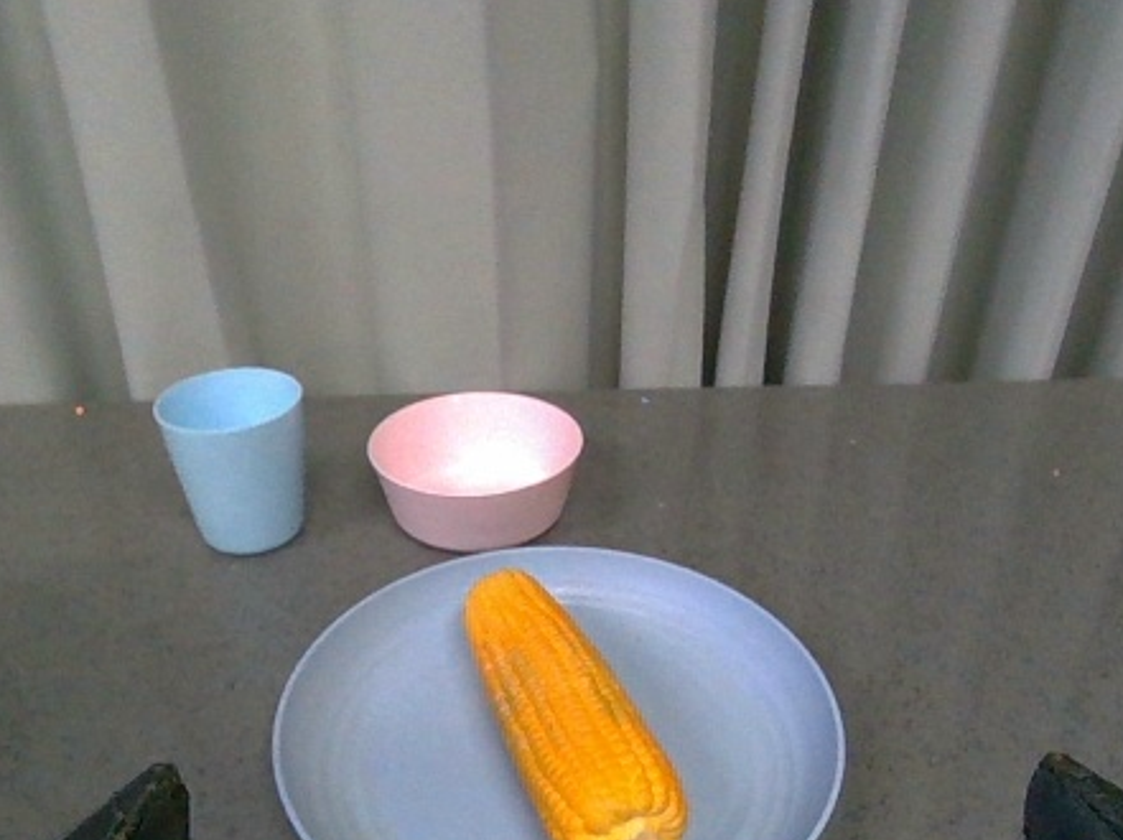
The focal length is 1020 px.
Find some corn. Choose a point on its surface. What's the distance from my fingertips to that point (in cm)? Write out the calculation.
Where the fingertips would meet: at (599, 787), depth ≈ 10.0 cm
Corn: at (569, 711), depth ≈ 37.5 cm
Forward = object depth - fingertip depth = 37.5 - 10.0 = 27.5 cm
Right of the fingertips ≈ 1.0 cm
Down from the fingertips ≈ 3.4 cm
Straight-line distance = √(forward² + right² + down²) = √(27.5² + 1.0² + 3.4²) = 27.7 cm
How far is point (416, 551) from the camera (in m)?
0.551
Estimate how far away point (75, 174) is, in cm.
65.3
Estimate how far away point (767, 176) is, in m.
0.633
